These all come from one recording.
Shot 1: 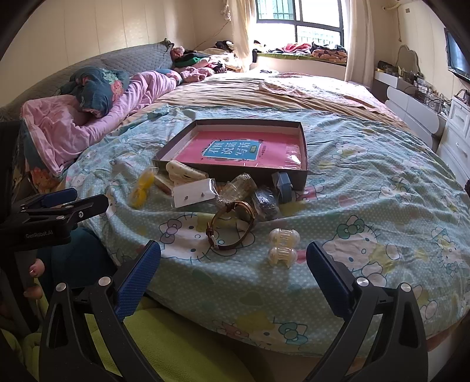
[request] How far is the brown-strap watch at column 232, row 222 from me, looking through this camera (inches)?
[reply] 9.8
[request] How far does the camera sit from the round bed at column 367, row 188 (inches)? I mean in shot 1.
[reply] 10.8
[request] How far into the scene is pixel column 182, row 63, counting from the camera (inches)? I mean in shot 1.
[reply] 70.1
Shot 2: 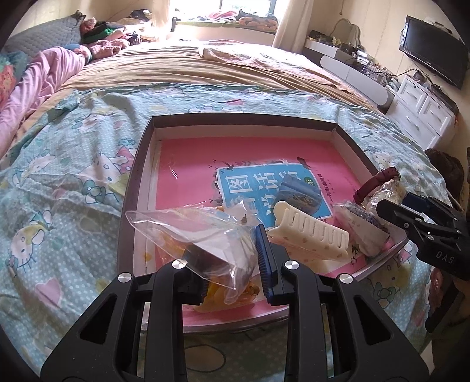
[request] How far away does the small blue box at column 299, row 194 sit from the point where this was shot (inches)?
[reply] 6.3
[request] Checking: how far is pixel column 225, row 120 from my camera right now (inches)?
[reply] 9.2
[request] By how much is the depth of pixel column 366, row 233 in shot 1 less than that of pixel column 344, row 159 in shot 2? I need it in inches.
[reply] 2.1
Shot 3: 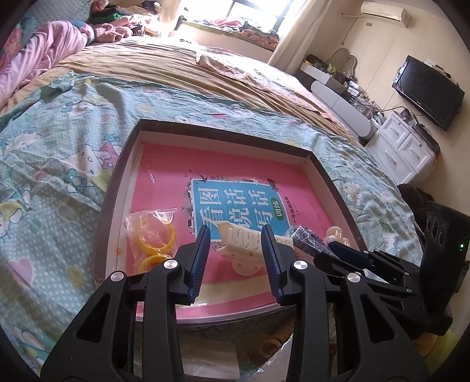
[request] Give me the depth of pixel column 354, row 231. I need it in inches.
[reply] 8.7
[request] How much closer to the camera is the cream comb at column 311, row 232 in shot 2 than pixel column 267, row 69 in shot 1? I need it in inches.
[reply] 87.4
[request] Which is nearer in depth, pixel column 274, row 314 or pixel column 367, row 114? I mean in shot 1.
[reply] pixel column 274, row 314
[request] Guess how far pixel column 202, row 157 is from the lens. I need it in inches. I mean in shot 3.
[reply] 9.9
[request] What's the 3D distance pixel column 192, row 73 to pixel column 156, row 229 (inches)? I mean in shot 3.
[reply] 23.2
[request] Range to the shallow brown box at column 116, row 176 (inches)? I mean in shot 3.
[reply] 5.7
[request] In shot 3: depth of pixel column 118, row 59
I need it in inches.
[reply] 18.8
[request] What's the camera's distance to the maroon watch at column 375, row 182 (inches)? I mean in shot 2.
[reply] 6.6
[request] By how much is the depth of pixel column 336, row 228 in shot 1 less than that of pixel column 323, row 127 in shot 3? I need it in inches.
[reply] 14.7
